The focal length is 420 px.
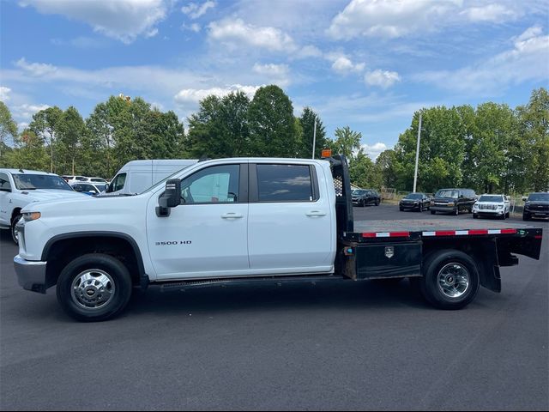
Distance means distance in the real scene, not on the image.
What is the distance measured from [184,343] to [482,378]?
2913 millimetres

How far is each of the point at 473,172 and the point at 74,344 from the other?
5618cm

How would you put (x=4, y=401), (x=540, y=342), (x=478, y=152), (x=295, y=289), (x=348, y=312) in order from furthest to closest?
(x=478, y=152), (x=295, y=289), (x=348, y=312), (x=540, y=342), (x=4, y=401)

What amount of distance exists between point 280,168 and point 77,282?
288 centimetres

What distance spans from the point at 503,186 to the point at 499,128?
28.5ft

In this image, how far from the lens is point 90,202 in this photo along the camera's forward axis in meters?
5.09

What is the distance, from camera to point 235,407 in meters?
3.23

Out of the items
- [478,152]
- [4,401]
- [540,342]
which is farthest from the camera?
[478,152]

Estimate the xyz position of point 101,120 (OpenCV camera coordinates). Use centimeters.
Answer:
(-2738, -1352, 6706)

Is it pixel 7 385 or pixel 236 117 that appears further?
pixel 236 117

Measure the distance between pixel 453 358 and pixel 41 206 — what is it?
491 cm

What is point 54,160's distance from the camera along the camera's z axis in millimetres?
64438

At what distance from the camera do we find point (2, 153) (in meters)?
64.8

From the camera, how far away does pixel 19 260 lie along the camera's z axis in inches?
204

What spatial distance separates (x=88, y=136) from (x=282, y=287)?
215 ft

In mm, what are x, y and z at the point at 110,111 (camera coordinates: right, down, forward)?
(-26481, -15280, 68250)

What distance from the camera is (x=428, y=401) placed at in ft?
11.0

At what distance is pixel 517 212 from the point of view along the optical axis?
34438 millimetres

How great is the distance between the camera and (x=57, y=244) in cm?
511

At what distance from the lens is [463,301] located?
584cm

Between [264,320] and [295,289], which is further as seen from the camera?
[295,289]

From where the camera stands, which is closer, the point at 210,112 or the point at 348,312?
the point at 348,312

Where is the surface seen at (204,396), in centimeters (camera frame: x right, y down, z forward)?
(-56, 152, 338)
